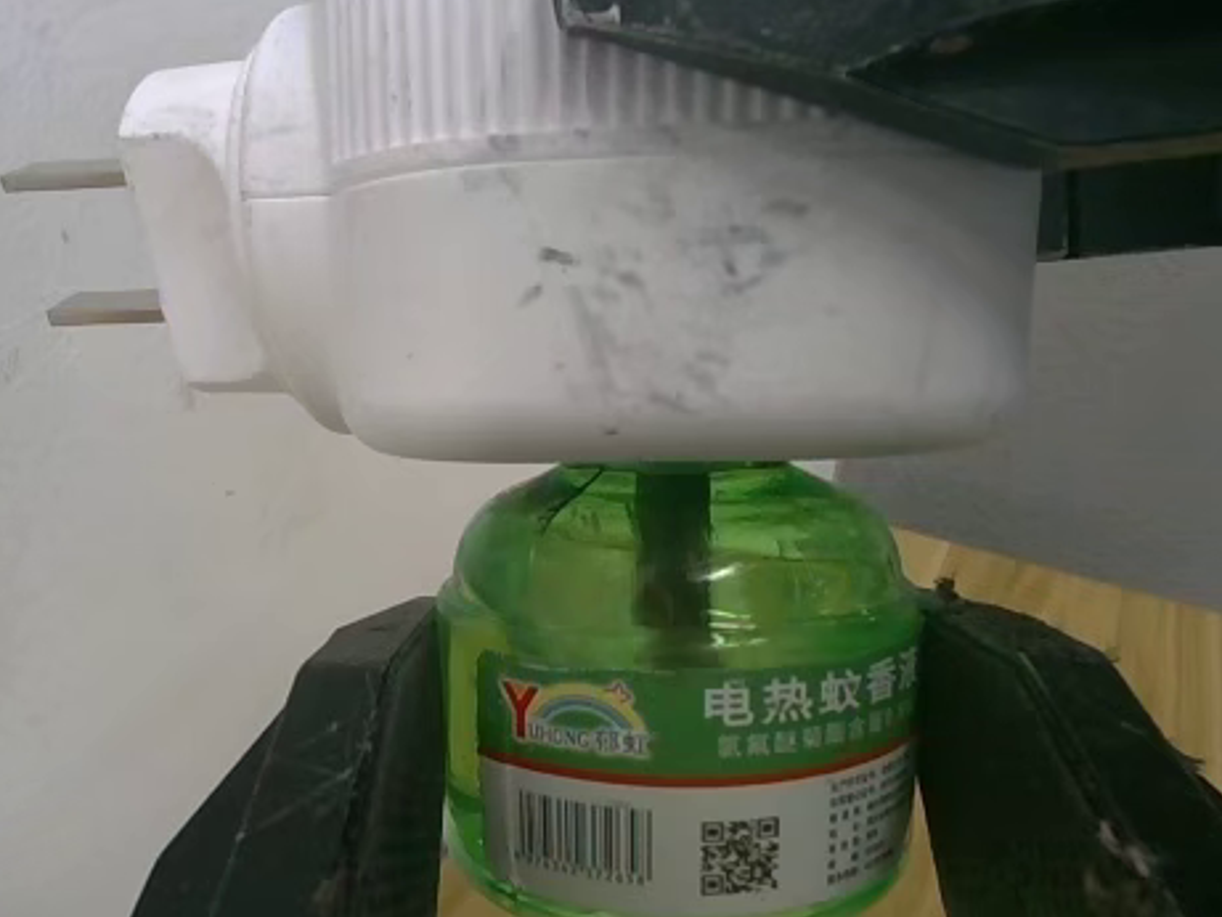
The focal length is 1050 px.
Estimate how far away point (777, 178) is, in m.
0.06
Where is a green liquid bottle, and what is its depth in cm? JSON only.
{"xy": [677, 703], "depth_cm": 7.8}
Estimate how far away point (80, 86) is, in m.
0.23
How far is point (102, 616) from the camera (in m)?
0.26
